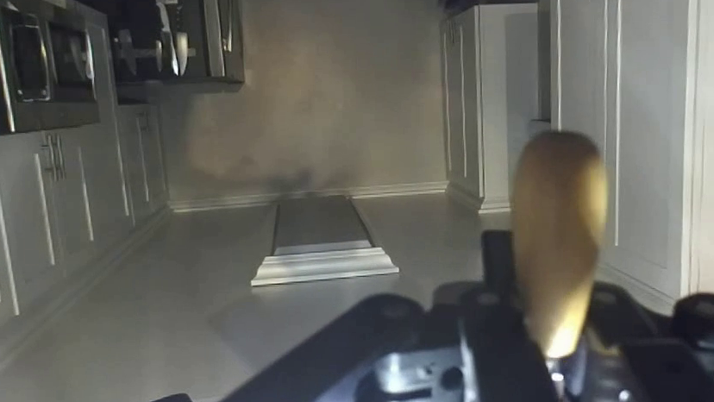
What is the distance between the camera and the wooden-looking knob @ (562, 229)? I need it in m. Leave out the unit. 0.13
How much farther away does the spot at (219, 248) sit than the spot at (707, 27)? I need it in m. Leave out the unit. 1.24
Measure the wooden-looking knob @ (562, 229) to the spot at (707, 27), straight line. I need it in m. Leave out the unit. 1.70
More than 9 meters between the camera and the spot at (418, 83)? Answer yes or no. no
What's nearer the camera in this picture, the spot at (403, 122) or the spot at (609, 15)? spot at (609, 15)
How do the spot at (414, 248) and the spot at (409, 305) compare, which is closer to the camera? spot at (409, 305)
